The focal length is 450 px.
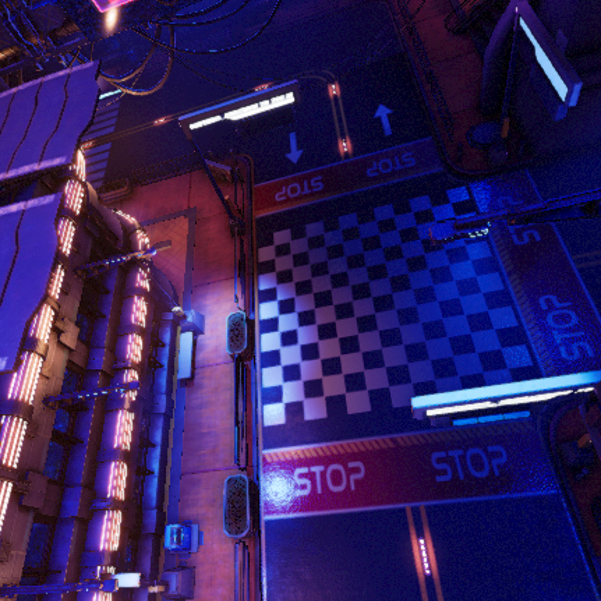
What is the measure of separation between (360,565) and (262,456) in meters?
5.50

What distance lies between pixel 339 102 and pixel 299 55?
7.21m

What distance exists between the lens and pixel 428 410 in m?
10.8

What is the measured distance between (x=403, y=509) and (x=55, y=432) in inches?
483

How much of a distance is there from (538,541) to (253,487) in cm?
1001

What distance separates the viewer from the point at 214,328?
22202mm

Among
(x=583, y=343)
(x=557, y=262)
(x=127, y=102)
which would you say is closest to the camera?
(x=583, y=343)

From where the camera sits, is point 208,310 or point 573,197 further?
point 208,310

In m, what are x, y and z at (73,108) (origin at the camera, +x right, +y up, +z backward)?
(-5.57, 4.64, -10.89)

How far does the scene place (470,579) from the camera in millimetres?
14389

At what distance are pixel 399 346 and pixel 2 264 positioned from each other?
15316mm

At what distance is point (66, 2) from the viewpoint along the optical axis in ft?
52.7

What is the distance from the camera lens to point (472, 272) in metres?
20.7

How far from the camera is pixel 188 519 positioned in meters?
17.2

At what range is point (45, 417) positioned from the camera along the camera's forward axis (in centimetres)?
1255

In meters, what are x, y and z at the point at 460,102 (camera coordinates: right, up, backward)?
(8.84, 10.94, -26.70)

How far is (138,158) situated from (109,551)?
27213mm

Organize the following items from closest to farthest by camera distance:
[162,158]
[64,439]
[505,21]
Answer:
[64,439] < [505,21] < [162,158]

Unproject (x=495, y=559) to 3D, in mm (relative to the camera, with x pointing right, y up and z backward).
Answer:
(6378, -8589, -14555)

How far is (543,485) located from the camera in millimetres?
15474

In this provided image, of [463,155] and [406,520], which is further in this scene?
[463,155]

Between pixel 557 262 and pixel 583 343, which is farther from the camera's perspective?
pixel 557 262

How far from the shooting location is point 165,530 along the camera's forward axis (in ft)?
52.7
